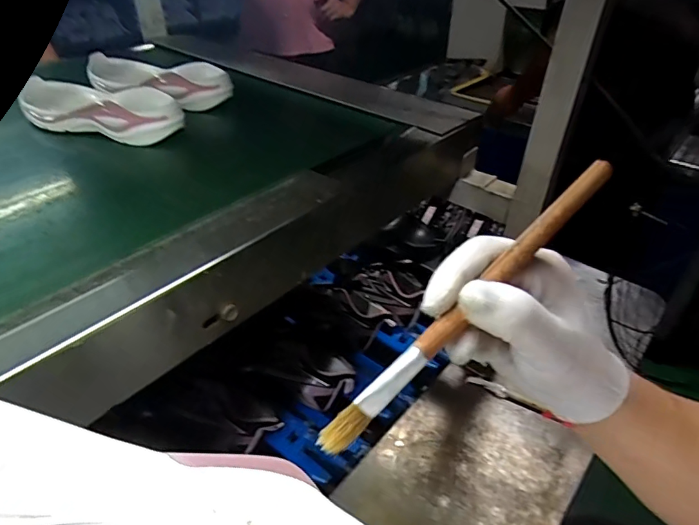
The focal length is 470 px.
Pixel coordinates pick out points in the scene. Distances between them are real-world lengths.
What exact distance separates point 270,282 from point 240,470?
0.703 feet

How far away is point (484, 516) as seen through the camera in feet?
1.908

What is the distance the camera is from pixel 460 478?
62.7 cm

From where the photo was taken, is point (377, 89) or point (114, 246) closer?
point (114, 246)

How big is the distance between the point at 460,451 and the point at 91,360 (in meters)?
0.515

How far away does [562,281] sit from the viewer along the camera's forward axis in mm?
236

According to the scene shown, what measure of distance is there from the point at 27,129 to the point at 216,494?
0.572 metres

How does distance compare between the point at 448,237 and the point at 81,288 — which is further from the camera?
the point at 448,237

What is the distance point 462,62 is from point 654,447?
8.146ft

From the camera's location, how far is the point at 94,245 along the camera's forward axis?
39.8cm

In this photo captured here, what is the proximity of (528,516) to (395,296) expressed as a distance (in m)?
0.429

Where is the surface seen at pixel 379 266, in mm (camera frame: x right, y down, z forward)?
(61, 7, 966)

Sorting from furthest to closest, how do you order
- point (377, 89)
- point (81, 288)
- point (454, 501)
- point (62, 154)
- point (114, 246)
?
point (377, 89) → point (454, 501) → point (62, 154) → point (114, 246) → point (81, 288)

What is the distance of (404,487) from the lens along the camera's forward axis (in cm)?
61.8

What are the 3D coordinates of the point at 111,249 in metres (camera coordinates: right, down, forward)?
(-0.202, -0.011, 0.399)

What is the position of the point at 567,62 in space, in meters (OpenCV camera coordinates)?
(0.235, -0.216, 0.505)

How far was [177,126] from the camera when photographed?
1.851 ft

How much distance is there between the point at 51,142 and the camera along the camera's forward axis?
1.858 ft

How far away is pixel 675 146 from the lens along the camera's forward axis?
1.545m

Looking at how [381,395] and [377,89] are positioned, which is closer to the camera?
[381,395]

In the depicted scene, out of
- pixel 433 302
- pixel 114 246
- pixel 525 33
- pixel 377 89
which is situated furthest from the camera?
pixel 525 33

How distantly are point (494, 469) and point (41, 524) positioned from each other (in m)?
0.592

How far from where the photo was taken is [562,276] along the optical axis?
23.7 centimetres
